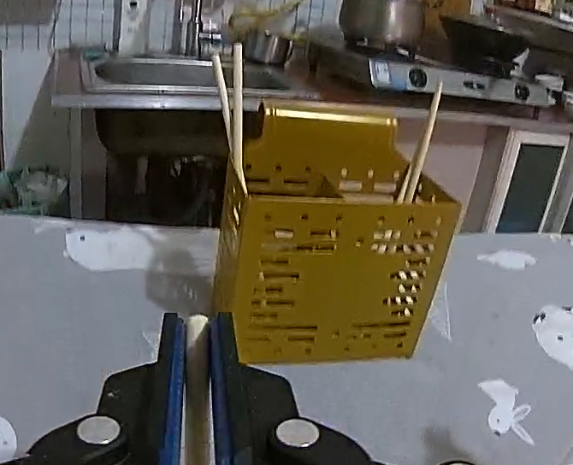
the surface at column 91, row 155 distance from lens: 1134 mm
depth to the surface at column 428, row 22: 1681 mm
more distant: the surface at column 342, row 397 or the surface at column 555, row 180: The surface at column 555, row 180
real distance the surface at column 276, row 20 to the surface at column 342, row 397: 1411 mm
